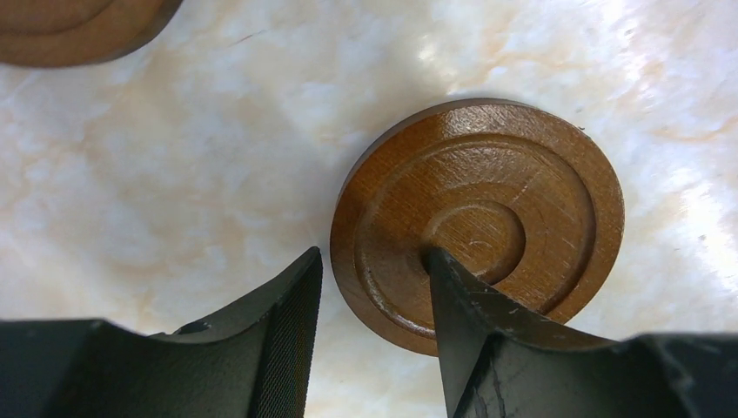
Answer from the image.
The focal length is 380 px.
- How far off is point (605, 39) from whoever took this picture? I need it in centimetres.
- 12.0 centimetres
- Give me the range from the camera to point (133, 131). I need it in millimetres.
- 132 millimetres
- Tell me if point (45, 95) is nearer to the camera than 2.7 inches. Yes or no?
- no
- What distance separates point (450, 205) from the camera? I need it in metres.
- 0.136 metres
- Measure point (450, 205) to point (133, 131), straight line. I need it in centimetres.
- 11.6 centimetres
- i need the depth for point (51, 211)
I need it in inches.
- 5.7 inches
